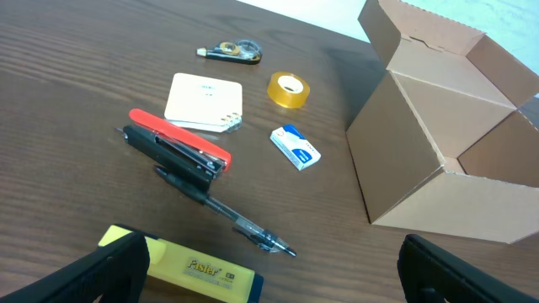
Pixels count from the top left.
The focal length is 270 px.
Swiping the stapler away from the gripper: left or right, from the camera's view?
left

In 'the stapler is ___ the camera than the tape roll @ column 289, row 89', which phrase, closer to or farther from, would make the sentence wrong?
farther from

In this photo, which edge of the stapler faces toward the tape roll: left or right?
right

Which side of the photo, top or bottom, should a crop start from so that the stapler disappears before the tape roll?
bottom

